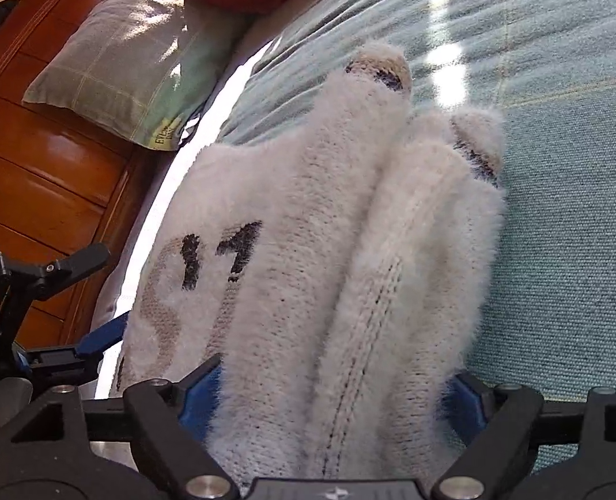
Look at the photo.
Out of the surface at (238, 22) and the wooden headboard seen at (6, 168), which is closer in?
The wooden headboard seen at (6, 168).
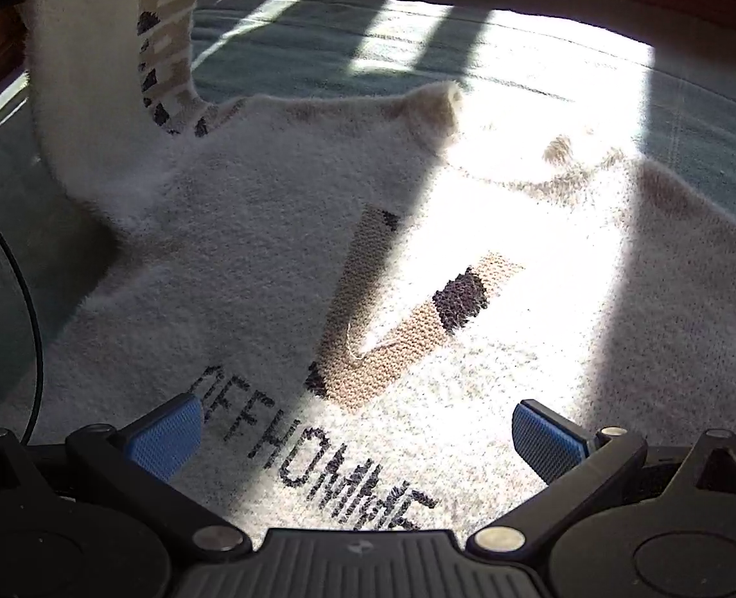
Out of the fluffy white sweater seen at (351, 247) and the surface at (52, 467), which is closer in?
The surface at (52, 467).
